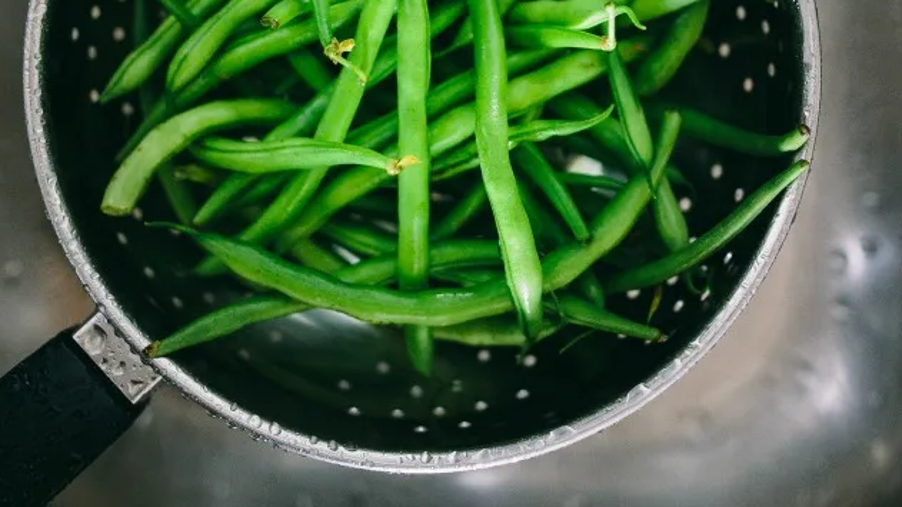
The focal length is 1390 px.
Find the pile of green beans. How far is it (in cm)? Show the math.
Position in the image: (461, 42)
Endpoints: (129, 53), (804, 127)
Apparent size = √((804 − 129)² + (127 − 53)²) = 679 px
Physical size ≈ 18.8 cm
Depth = focal length × physical size / apparent size = 1390 × 18.8 / 679 = 38.5 cm
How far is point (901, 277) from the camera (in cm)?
45.8
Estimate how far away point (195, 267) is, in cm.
40.7
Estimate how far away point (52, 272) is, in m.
0.450
